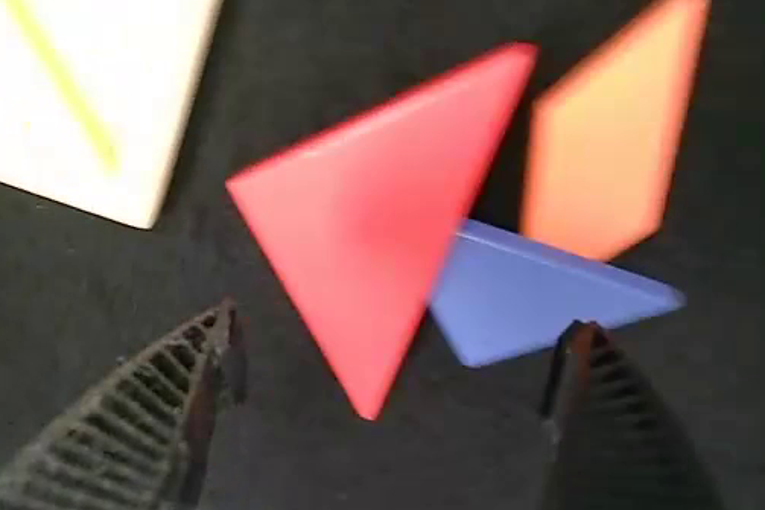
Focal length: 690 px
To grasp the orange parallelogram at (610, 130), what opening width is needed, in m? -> 0.032 meters
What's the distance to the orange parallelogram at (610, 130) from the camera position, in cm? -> 14.8 centimeters
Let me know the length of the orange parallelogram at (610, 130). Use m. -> 0.051 meters
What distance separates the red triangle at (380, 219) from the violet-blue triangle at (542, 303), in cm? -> 4.2 centimeters
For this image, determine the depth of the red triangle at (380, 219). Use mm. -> 152 millimeters
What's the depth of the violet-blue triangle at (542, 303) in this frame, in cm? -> 15.7 centimeters
